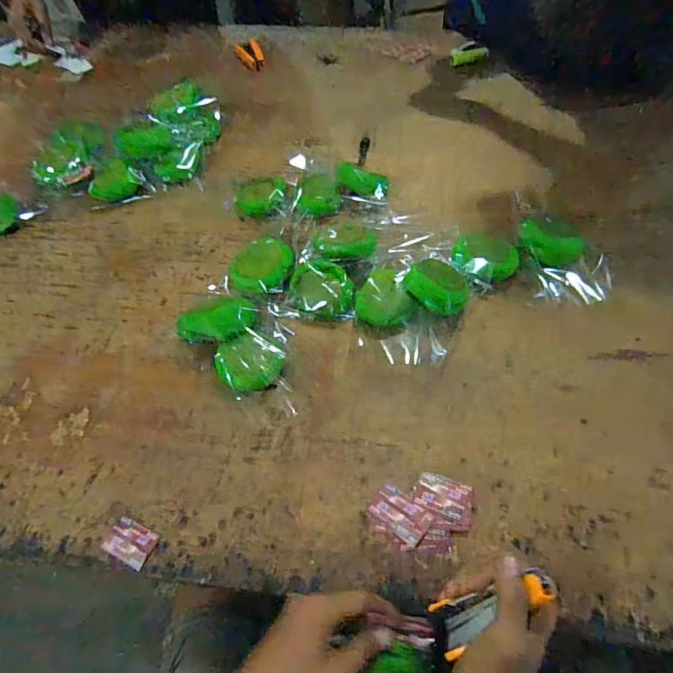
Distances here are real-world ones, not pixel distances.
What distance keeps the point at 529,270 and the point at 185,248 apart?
1.598ft

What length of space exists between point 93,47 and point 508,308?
1.118 m

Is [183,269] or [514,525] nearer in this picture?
[514,525]

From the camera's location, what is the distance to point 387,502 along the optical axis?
42.8cm

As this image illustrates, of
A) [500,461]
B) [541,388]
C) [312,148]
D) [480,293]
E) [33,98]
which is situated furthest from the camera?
[33,98]

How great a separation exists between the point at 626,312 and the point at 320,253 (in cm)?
39.4

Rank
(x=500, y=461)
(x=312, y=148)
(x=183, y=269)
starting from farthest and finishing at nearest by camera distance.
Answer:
(x=312, y=148)
(x=183, y=269)
(x=500, y=461)

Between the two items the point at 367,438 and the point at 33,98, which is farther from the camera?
the point at 33,98

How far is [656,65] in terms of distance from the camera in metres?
0.761

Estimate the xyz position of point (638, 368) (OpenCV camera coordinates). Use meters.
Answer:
(0.345, 0.038, 0.501)

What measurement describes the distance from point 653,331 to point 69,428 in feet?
2.289

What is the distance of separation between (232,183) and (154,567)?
22.57 inches

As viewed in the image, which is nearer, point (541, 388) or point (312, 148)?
point (541, 388)

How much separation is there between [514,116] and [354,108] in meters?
0.293

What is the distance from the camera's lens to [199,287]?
626 mm

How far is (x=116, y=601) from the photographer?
38.8 cm

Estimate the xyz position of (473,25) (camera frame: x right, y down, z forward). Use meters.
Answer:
(0.294, -0.661, 1.005)

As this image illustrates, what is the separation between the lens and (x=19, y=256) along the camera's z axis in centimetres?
67.4

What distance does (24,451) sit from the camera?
48.8 cm

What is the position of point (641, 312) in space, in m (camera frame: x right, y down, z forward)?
(0.381, -0.028, 0.553)

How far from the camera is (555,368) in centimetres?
50.9

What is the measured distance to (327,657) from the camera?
293 millimetres

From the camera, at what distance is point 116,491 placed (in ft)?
1.511
